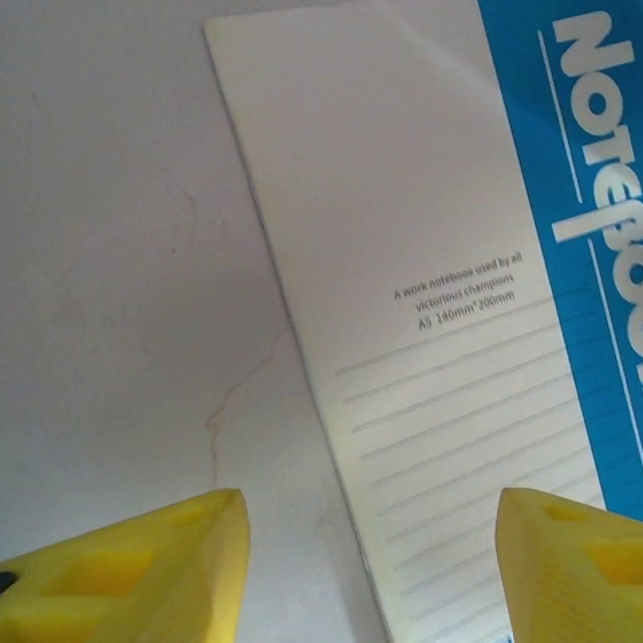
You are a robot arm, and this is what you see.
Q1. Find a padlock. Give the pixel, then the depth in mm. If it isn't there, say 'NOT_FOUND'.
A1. NOT_FOUND

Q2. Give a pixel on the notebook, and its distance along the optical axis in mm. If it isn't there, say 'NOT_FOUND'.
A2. <470, 310>, 148 mm

